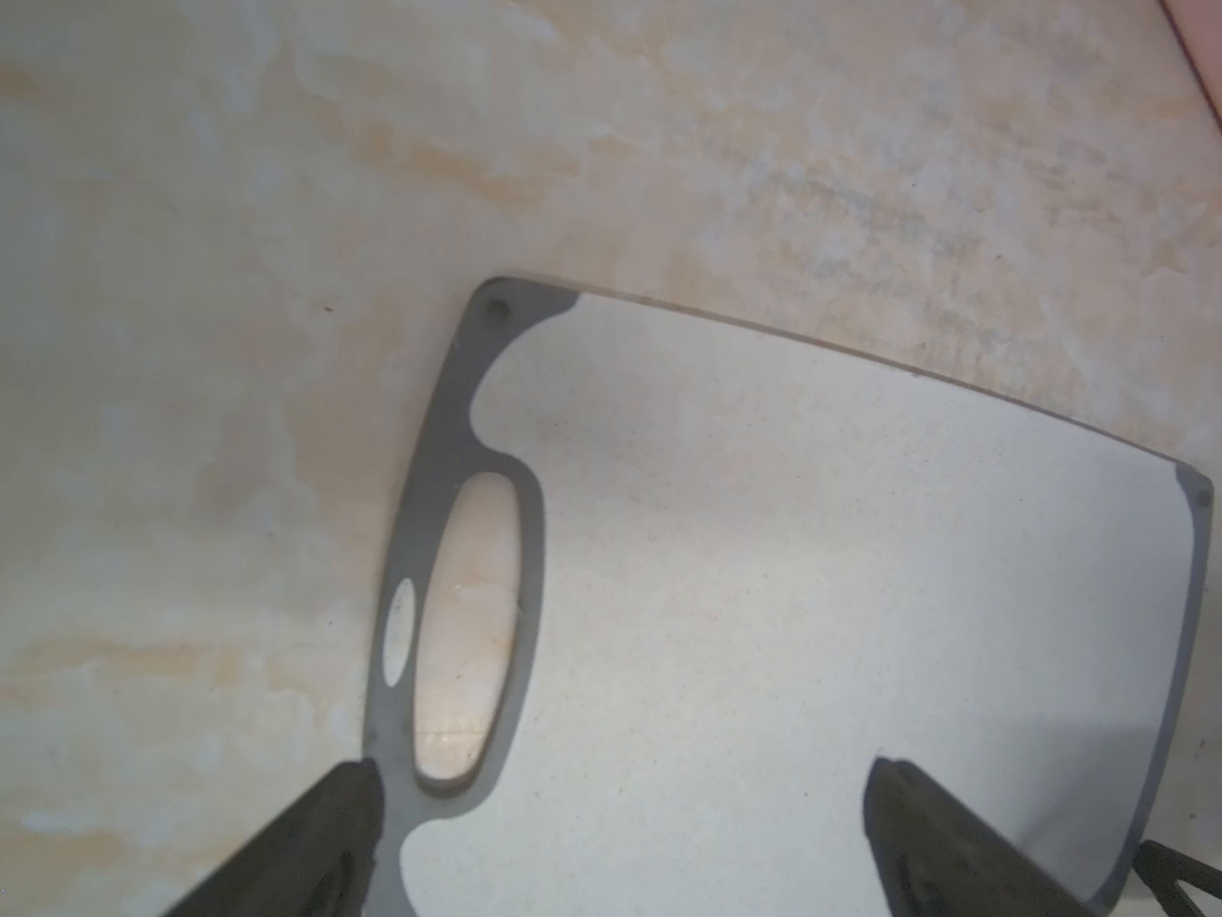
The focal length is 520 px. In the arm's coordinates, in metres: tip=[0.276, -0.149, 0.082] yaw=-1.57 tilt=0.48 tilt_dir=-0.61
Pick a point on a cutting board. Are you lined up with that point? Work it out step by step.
Cutting board: at (841, 564)
Where the gripper would land: (542, 632)
Gap right in the picture ≈ 0.105 m
Gap up in the picture ≈ 0.014 m
Picture right, in the arm's axes = (cos(yaw), sin(yaw)) = (cos(-1.57), sin(-1.57)) = (0.001, -1.000)
Picture up, in the arm's axes = (-sin(yaw), cos(yaw)) = (1.000, 0.001)
Move = gap right · picture right + gap up · picture up = 0.105 · (0.001, -1.000) + 0.014 · (1.000, 0.001) = (0.014, -0.105) m
Target = tip + move = (0.276, -0.149) + (0.014, -0.105) = (0.290, -0.254) m
Distance to move = √(0.014² + (-0.105)²) = 0.106 m
Lined up (within 0.02 m)? 0.106 ≥ 0.02, so no
